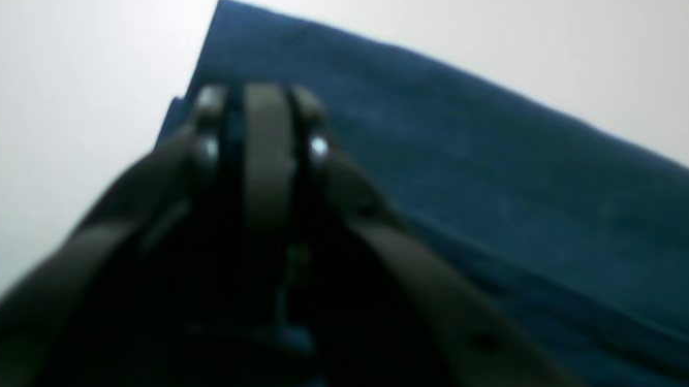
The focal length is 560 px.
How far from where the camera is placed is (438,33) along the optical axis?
198 millimetres

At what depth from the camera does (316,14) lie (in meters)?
0.186

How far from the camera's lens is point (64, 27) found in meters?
0.160

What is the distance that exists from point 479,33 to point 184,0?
10.3cm

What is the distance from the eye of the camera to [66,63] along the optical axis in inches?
6.25

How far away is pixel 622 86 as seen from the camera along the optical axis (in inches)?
8.63

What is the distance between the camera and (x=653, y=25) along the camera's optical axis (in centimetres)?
22.9

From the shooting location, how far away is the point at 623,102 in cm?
21.8

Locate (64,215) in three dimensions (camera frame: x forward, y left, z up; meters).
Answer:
(0.152, 0.081, -0.007)

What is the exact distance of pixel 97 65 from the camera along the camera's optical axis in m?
0.162

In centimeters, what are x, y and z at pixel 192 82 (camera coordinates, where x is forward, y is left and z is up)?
(17.1, 4.8, 3.5)

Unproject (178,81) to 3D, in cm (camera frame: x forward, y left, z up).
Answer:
(16.9, 5.2, 3.5)

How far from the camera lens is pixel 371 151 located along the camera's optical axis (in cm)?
18.5
